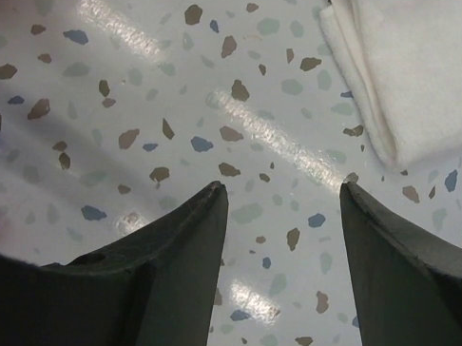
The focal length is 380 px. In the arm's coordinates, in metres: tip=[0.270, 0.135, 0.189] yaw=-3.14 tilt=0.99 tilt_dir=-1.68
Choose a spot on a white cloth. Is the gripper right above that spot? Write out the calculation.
White cloth: pixel (433, 33)
Where the gripper would land: (249, 185)
Error right in the picture ≈ 0.159 m
Error up in the picture ≈ 0.135 m
Picture right, in the arm's axes = (cos(yaw), sin(yaw)) = (cos(-3.14), sin(-3.14)) = (-1.000, -0.002)
Picture up, in the arm's axes = (-sin(yaw), cos(yaw)) = (0.002, -1.000)
Move = error right * picture right + error up * picture up = 0.159 * (-1.000, -0.002) + 0.135 * (0.002, -1.000) = (-0.159, -0.135) m
Target = tip + move = (0.270, 0.135) + (-0.159, -0.135) = (0.111, 0.000) m
Distance to move = sqrt((-0.159)^2 + (-0.135)^2) = 0.209 m
Lined up (within 0.02 m)? 0.209 >= 0.02, so no
